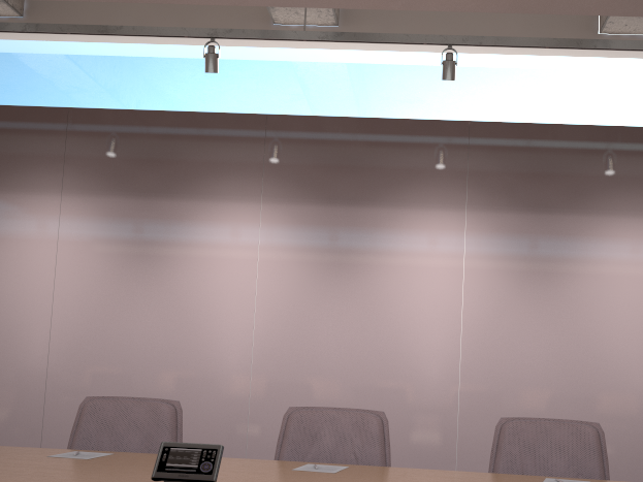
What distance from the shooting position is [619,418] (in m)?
6.52

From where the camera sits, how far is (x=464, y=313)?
6.75 metres

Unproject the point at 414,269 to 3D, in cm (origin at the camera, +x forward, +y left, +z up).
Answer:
(684, -70, -22)

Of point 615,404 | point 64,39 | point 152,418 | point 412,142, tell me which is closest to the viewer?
point 152,418

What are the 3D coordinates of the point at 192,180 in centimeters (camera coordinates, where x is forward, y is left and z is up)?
(712, 98, 46)

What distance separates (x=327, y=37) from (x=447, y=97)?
71.0 inches

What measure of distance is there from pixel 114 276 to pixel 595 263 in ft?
11.9

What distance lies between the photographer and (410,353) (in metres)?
6.75

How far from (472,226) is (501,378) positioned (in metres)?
1.15

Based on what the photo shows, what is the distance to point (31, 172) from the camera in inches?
286

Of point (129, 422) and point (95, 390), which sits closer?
point (129, 422)

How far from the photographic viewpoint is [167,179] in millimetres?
7138

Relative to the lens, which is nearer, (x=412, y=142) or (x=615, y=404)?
(x=615, y=404)

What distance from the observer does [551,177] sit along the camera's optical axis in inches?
268

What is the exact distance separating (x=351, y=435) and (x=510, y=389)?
9.25ft

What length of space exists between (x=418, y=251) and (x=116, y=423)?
318cm

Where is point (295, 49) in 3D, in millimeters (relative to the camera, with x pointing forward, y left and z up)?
(7518, 205, 1554)

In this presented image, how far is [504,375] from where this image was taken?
6.66 meters

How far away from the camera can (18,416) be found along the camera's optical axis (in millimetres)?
7011

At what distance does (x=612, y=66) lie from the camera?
7.21 metres

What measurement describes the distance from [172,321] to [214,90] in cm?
193

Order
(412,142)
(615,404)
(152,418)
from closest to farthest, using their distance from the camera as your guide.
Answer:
(152,418)
(615,404)
(412,142)

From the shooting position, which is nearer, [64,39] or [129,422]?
[129,422]
